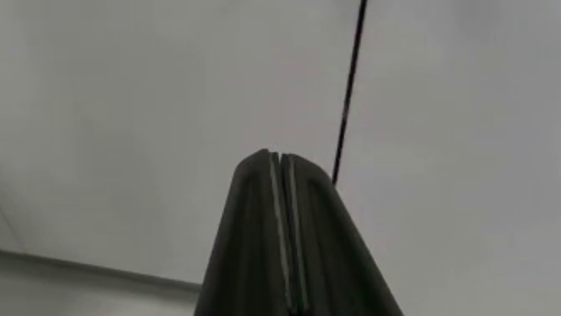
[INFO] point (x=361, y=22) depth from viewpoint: 37.3 cm
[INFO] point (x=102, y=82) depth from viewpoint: 44.8 cm
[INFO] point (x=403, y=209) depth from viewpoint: 49.9 cm
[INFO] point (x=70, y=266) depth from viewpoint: 74.1 cm
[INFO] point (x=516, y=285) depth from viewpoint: 55.0 cm
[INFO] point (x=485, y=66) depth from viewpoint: 37.8 cm
